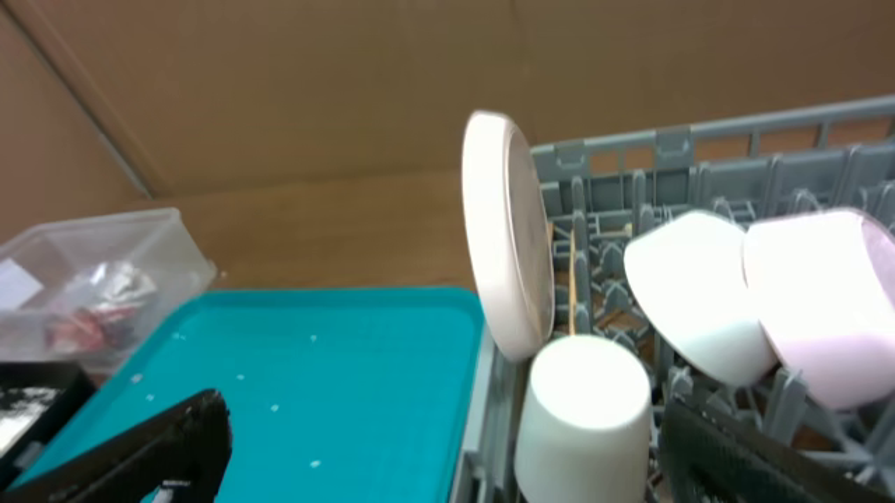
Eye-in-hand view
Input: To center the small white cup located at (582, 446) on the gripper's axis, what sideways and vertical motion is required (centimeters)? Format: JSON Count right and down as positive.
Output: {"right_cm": 6, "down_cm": 10}
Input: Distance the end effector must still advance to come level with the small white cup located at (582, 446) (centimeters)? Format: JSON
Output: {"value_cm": 8}
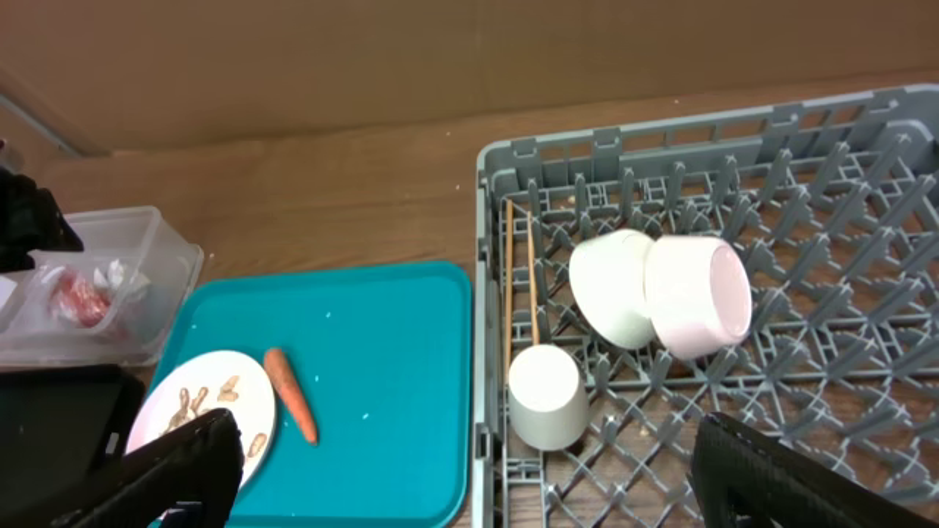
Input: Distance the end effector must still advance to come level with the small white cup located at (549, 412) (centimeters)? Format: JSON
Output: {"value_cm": 22}
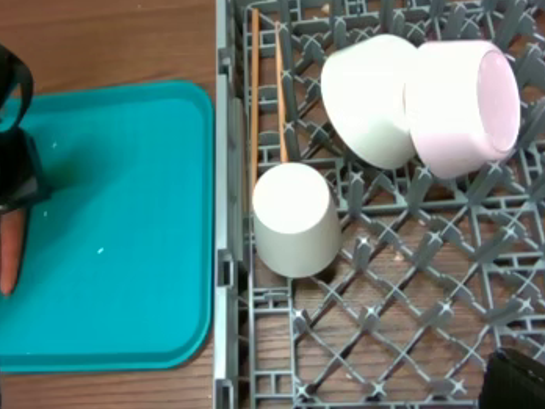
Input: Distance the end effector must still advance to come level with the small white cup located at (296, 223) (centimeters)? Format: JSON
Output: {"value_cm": 25}
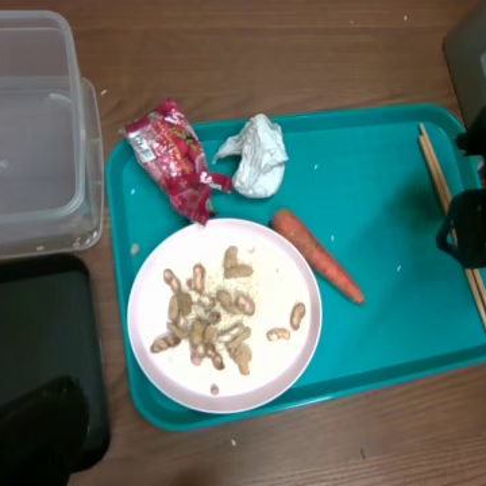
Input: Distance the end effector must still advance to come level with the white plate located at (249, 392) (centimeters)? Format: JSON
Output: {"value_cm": 25}
